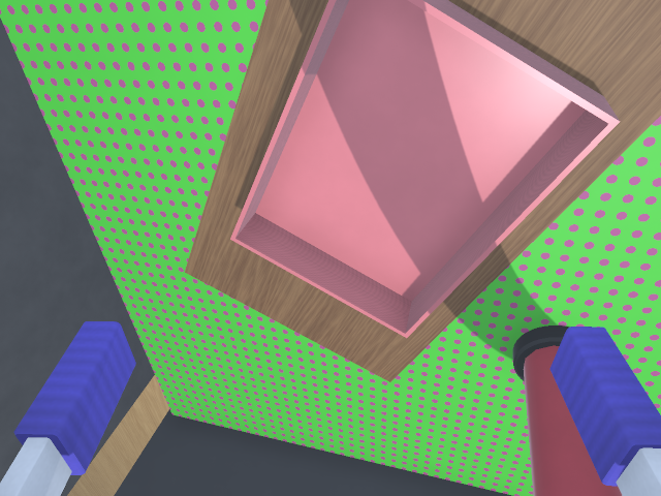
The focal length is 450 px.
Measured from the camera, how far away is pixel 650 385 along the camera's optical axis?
50.4 cm

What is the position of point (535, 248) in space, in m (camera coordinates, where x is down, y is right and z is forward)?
(0.001, 0.202, 0.445)

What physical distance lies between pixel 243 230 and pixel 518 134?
28.3cm

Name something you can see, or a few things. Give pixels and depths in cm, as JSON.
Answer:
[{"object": "bin", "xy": [411, 154], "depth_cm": 42.0}]

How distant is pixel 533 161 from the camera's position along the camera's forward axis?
15.47 inches

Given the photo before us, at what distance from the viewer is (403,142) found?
415 millimetres

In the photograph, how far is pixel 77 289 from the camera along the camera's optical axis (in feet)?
2.396

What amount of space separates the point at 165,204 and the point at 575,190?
1.449 ft

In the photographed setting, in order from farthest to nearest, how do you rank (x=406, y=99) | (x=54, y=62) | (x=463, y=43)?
(x=54, y=62), (x=406, y=99), (x=463, y=43)

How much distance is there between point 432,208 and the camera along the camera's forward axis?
0.446 metres

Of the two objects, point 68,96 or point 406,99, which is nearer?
point 406,99

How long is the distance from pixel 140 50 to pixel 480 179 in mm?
348

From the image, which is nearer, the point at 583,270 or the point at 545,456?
the point at 545,456

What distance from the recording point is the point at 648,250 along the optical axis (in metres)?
0.415

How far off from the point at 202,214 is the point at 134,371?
20.15 inches

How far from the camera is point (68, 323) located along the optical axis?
2.362ft

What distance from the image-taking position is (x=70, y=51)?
460mm

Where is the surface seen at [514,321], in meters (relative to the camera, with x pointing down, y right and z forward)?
(0.083, 0.206, 0.504)
